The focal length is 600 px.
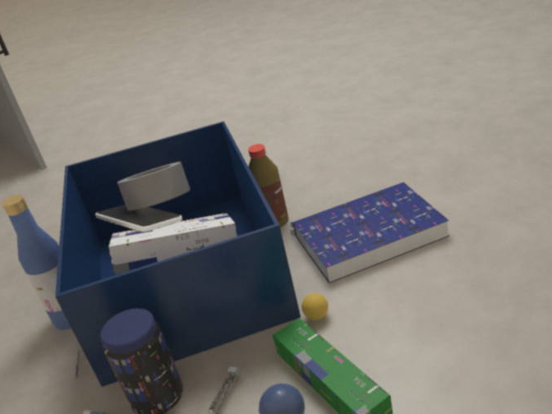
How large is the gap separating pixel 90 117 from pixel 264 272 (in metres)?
1.143

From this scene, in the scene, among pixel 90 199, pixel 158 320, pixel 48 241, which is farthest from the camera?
pixel 90 199

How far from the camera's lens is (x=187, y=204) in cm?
121.2

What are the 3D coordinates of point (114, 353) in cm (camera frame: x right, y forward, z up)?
(-19.6, 74.3, -17.8)

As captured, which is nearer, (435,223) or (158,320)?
(158,320)

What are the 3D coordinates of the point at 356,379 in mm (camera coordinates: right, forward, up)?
(98, 735, -212)

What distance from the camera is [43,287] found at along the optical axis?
3.095 feet

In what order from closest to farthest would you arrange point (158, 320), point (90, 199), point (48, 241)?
1. point (158, 320)
2. point (48, 241)
3. point (90, 199)

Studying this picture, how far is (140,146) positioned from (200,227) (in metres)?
0.310

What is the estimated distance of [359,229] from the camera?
100.7 cm

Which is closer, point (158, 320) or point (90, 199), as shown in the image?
point (158, 320)

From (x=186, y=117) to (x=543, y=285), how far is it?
3.541 ft

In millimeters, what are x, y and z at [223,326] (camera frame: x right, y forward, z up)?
(-76, 872, -172)

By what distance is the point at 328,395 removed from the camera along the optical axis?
2.453 ft

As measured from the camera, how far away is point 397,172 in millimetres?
1203

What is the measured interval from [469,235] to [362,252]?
189mm

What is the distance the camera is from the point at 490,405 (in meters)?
0.709

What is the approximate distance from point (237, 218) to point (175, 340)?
35.6 centimetres

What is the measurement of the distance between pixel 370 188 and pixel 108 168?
49.7 centimetres

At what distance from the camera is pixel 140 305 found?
81.8 centimetres

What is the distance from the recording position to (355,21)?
2.120m

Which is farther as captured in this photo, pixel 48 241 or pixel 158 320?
pixel 48 241

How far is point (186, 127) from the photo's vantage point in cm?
160.0
